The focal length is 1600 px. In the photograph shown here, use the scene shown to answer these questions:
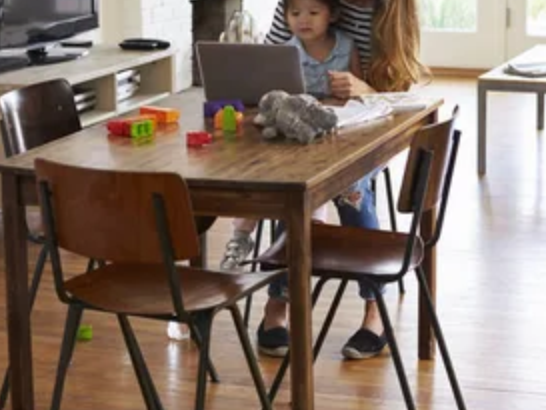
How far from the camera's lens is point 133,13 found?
25.3ft

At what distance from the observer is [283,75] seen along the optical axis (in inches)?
171

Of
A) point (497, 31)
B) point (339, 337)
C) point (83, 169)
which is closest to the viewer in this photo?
point (83, 169)

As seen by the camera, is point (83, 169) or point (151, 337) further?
point (151, 337)

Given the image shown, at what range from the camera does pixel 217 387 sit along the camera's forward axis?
4.43 metres

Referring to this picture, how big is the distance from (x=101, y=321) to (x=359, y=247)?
1310mm

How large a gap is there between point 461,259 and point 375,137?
6.40 ft

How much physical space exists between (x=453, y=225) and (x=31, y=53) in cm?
182

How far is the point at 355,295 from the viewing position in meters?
5.36

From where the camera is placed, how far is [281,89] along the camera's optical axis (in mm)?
4360

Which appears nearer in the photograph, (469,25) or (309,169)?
(309,169)

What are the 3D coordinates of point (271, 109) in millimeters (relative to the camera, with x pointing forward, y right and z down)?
(4008, -5, -241)

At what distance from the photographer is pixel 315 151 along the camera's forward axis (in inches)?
150

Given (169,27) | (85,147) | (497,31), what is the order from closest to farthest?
(85,147) < (169,27) < (497,31)

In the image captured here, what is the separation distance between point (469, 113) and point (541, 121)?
69 centimetres

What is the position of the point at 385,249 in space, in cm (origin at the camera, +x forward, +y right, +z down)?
(407, 29, 11)

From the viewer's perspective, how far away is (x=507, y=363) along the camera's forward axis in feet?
15.1

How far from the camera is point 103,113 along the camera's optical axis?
21.7 feet

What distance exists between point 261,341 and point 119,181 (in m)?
1.50

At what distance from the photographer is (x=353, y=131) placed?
4.06 metres

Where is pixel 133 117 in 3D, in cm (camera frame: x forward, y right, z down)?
(431, -37, -24)

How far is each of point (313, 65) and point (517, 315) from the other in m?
1.09

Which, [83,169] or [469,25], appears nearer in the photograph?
[83,169]
